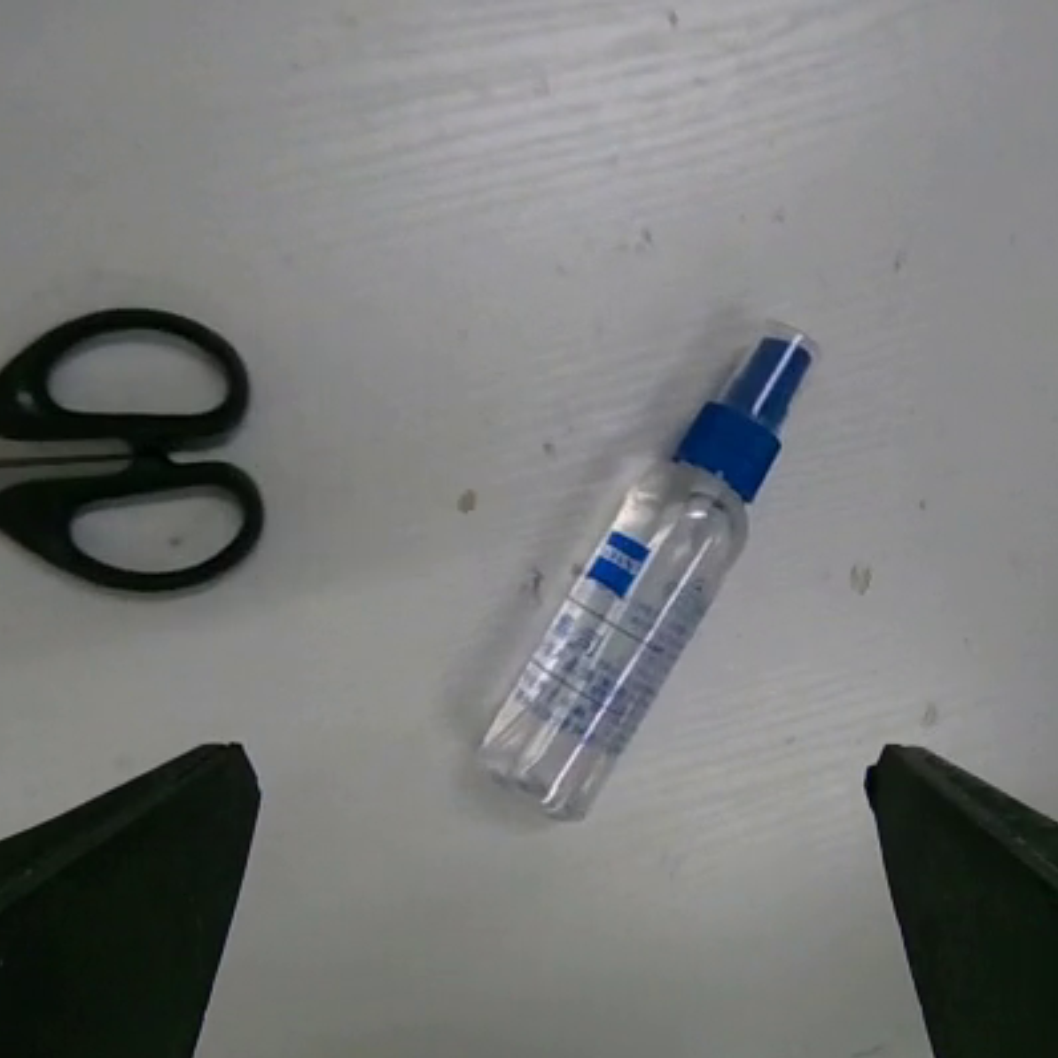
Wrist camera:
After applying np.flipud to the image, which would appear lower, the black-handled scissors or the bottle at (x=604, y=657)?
The black-handled scissors.
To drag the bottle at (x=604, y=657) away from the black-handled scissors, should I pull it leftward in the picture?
No.
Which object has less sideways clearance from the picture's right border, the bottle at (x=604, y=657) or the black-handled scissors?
The bottle.
